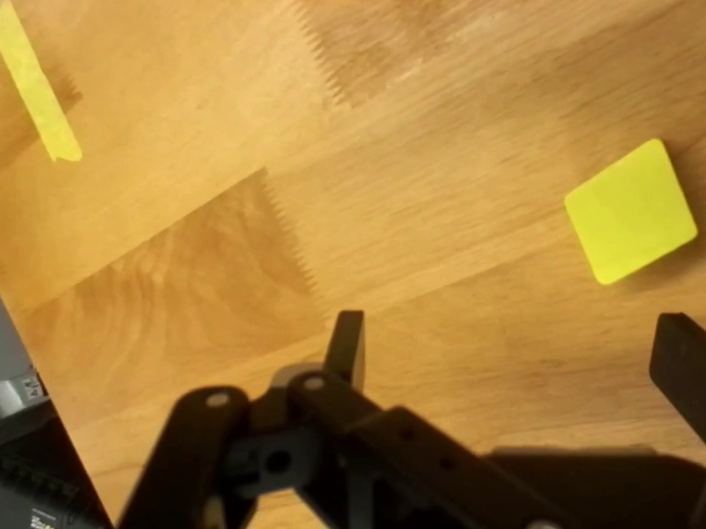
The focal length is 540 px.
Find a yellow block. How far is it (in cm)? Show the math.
Pixel: (632, 212)
Endpoints: (606, 168), (656, 259)
Size in the image = √((656 - 606)² + (259 - 168)²) = 104 px
Physical size ≈ 2.8 cm
Distance from the camera = focal length × physical size / size in the image = 540 × 2.8 / 104 = 14.5 cm
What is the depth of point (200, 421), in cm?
10.0
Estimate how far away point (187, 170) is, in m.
0.255
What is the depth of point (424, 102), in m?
0.198
